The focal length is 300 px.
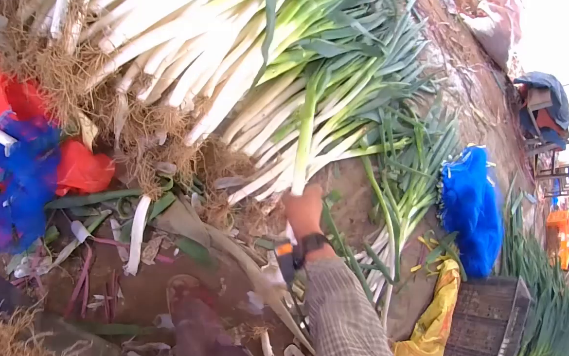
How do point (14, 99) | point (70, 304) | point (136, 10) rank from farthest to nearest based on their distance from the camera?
1. point (70, 304)
2. point (14, 99)
3. point (136, 10)

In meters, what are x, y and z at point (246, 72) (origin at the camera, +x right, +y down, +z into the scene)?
(-0.069, -0.207, 0.557)

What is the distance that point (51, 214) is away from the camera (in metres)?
0.48

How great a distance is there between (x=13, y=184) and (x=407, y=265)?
106.5 centimetres

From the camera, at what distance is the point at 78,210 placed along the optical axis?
0.51 metres

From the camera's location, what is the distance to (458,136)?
1.08 metres

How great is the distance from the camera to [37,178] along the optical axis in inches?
15.58

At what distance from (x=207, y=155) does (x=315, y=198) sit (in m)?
0.24

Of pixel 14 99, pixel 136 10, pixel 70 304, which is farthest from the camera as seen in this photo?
pixel 70 304

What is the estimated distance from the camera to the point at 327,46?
2.384ft

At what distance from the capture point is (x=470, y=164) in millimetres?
1003

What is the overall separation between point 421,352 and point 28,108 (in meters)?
1.20

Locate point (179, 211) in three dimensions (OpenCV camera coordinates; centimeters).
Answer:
(-20.4, 6.5, 55.3)

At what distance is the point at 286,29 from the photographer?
559mm

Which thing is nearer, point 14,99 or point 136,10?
point 136,10

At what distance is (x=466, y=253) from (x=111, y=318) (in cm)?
114.9

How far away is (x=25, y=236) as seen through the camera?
16.37 inches

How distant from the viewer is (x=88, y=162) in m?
0.47

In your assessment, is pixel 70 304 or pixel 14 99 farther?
pixel 70 304

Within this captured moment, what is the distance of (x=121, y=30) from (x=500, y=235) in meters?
1.71

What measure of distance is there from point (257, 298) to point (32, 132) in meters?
0.60

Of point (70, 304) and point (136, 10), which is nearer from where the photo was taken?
point (136, 10)

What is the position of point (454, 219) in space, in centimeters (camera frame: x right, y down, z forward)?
(61.4, 13.5, 93.6)
